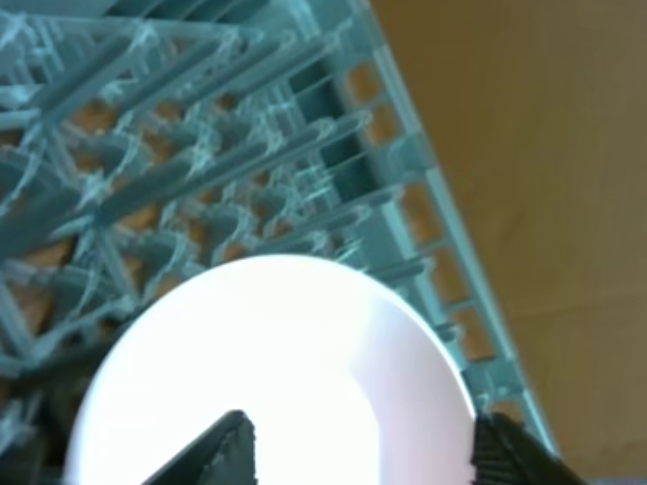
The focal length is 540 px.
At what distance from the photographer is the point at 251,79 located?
37.3 centimetres

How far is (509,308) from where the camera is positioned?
0.55 meters

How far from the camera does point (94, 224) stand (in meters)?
0.26

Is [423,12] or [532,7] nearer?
[532,7]

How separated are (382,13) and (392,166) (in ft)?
0.71

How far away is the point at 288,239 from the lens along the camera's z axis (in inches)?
14.52

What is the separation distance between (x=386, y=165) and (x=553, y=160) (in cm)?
19.6

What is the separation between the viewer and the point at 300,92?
0.41 m

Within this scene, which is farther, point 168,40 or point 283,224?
point 283,224

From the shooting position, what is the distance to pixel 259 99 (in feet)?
1.28

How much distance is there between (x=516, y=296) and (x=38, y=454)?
0.46 meters

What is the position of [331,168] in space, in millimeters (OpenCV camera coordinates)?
(7, -58, 418)

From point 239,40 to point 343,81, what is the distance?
0.08 metres

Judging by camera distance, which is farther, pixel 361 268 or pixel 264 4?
pixel 361 268

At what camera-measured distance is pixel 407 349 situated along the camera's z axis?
0.15m

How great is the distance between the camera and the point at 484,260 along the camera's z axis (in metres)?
0.55

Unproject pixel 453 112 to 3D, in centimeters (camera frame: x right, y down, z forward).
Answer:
(13.0, -13.0, 52.4)

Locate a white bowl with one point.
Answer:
(256, 397)
